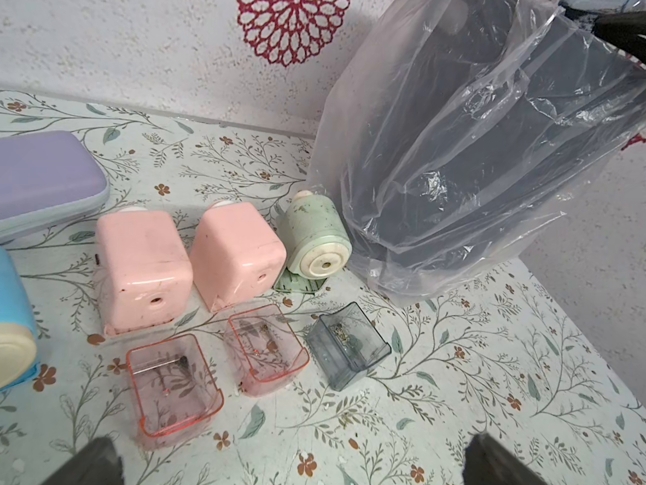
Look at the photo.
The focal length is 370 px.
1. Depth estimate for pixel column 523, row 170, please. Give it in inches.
12.2 inches
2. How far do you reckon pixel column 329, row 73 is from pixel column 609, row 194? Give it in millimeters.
500 millimeters
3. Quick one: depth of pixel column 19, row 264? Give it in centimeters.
27.2 centimeters
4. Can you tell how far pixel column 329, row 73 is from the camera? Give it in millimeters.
592 millimeters
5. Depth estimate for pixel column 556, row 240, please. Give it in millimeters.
702 millimeters
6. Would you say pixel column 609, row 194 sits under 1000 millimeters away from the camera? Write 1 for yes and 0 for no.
1
